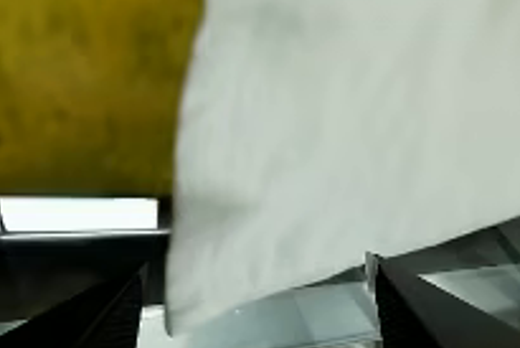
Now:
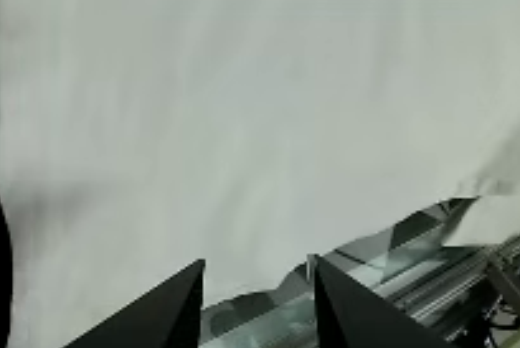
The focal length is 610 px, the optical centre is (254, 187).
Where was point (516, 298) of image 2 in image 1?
out of view
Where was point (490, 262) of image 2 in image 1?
out of view
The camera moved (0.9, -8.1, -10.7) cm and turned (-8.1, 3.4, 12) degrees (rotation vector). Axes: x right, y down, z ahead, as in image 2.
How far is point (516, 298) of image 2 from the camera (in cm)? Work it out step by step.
Match in image 1: out of view, so can't triangulate
Depth ~ 57.9 cm
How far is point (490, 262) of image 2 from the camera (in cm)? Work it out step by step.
Match in image 1: out of view, so can't triangulate
Depth ~ 61.5 cm
